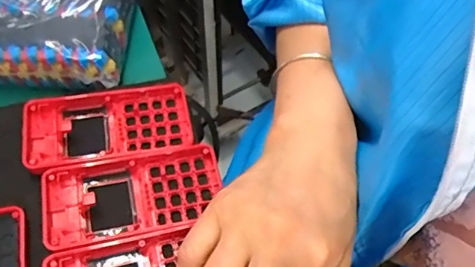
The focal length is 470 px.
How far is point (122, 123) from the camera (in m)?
0.352
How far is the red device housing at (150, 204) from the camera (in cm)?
33.1
